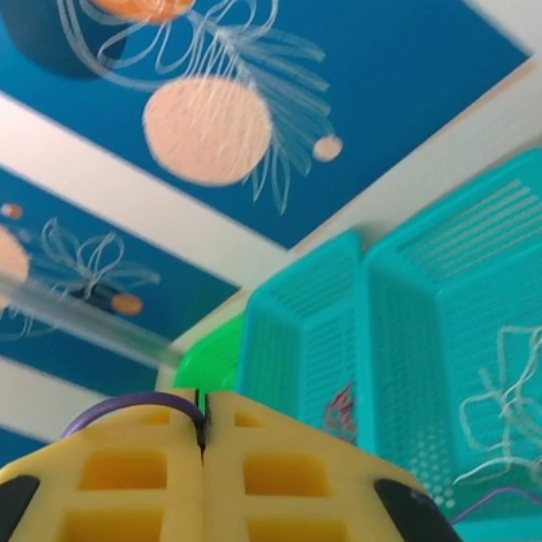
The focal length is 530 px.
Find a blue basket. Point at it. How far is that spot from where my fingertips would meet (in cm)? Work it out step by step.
Where the fingertips would meet: pixel (205, 420), depth ~ 9.4 cm
Blue basket: pixel (502, 254), depth ~ 61.9 cm
Ahead = object depth - fingertip depth = 61.9 - 9.4 = 52.5 cm
Right of the fingertips ~ 35.6 cm
Down from the fingertips ~ -0.6 cm
Straight-line distance = sqrt(ahead**2 + right**2 + down**2) = sqrt(52.5**2 + 35.6**2 + (-0.6)**2) = 63.4 cm
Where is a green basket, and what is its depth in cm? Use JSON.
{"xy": [208, 366], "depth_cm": 106.1}
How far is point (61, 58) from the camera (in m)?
0.64
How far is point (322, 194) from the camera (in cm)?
74.7
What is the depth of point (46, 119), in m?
0.71
